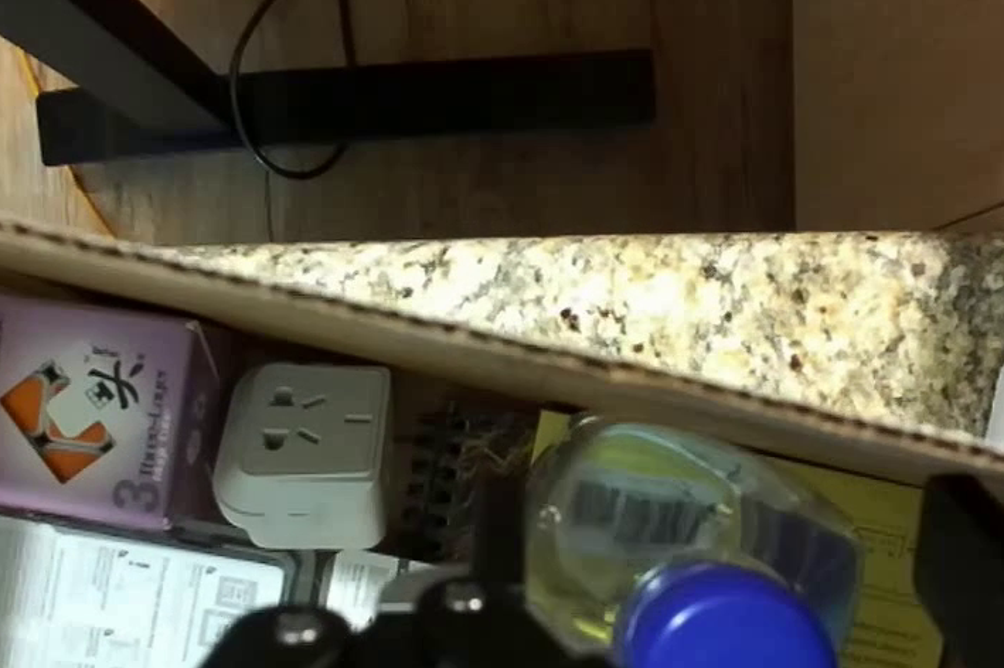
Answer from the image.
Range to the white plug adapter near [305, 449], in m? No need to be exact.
Roughly 0.31m.
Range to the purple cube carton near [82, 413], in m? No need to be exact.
Roughly 0.30m.
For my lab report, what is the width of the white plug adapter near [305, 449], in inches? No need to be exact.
roughly 2in
